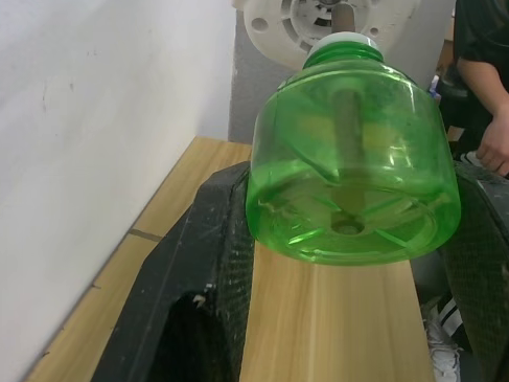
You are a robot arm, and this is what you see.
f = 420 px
Q1. What width must the gripper clear to close on the green bottle in inches?
A1. 1.5

Q2. What does the green bottle measure lengthwise in inches?
A2. 2.2

Q3. Where along the depth axis is the green bottle, counting from the camera in inches?
A3. 2.8

